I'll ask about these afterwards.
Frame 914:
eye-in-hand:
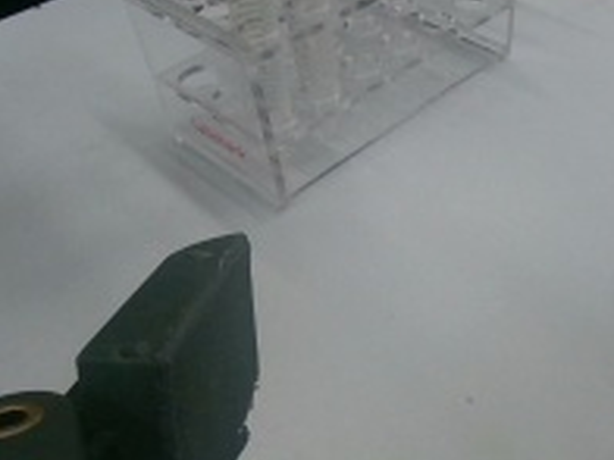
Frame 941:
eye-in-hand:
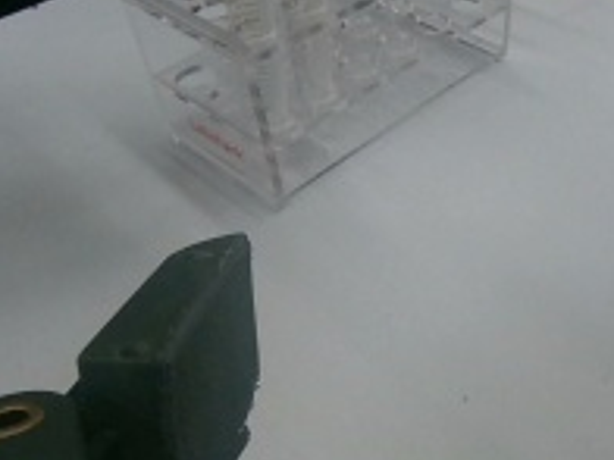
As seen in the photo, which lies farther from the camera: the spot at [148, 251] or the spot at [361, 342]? spot at [148, 251]
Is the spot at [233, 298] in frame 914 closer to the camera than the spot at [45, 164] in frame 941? yes
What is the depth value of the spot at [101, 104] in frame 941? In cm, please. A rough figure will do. 36
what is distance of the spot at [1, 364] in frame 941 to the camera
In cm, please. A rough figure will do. 25
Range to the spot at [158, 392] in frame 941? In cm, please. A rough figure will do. 7
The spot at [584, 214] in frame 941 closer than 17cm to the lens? no
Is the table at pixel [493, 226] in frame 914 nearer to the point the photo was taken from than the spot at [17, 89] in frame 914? yes
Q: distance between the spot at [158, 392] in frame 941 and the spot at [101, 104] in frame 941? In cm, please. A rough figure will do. 31
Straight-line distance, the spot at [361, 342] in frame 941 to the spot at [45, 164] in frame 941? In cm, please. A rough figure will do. 18
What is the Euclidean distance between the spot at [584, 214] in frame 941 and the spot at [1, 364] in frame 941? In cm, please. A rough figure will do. 22
